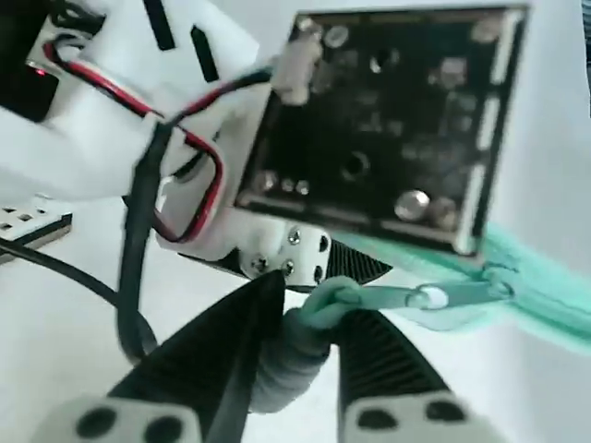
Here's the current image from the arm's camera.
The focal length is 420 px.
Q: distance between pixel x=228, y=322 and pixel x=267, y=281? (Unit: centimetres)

About 2.3cm

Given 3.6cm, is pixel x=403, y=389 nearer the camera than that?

No

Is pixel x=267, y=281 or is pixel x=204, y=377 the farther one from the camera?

Pixel x=267, y=281

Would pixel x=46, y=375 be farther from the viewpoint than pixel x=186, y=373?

Yes

